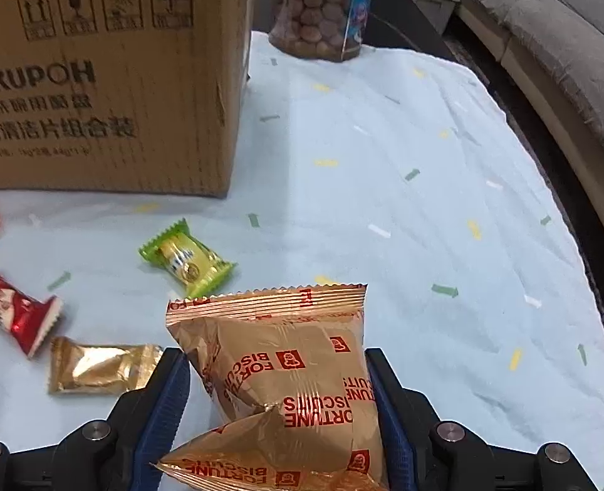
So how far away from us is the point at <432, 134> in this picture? 29.3 cm
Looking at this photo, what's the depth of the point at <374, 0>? 52.2 cm
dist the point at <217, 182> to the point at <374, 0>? 50.0 cm
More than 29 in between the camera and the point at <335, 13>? No
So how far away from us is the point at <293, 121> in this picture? 27.7 cm
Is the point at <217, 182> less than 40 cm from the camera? Yes
